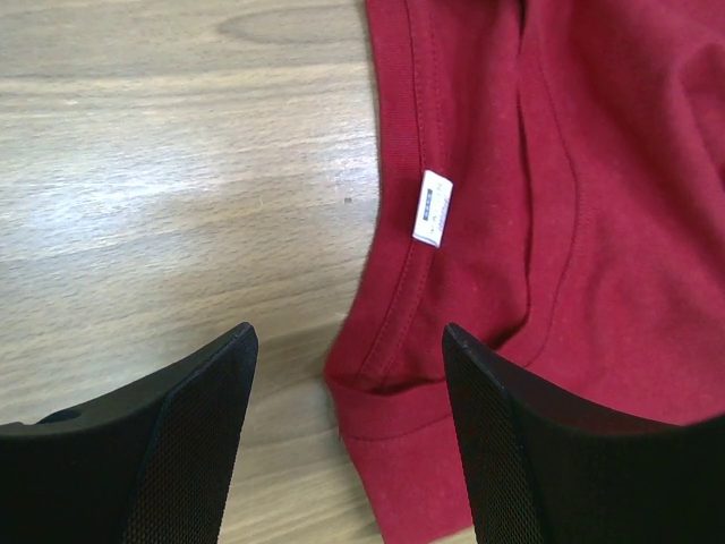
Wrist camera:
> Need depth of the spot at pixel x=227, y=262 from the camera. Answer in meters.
approx. 0.166 meters
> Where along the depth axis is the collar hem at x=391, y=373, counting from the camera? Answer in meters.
approx. 0.183 meters
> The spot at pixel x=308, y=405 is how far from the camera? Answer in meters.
approx. 0.183 meters
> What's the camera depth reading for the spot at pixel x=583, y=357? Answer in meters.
approx. 0.211 meters
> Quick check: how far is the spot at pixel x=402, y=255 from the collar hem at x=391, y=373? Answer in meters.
approx. 0.049 meters
